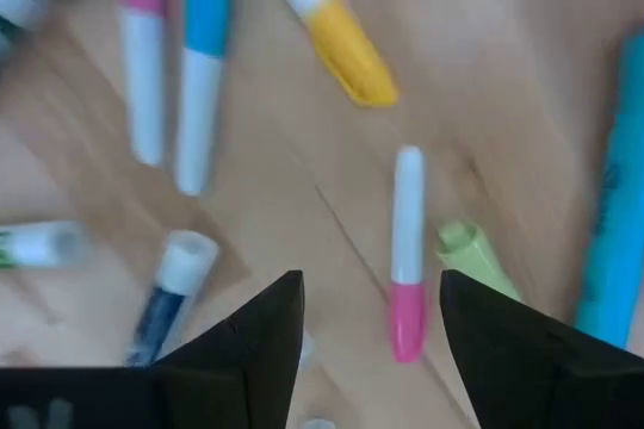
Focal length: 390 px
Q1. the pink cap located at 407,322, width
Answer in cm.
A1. 1.3 centimetres

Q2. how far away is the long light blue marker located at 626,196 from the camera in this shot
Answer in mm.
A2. 128 millimetres

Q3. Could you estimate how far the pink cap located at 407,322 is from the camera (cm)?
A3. 15.2 centimetres

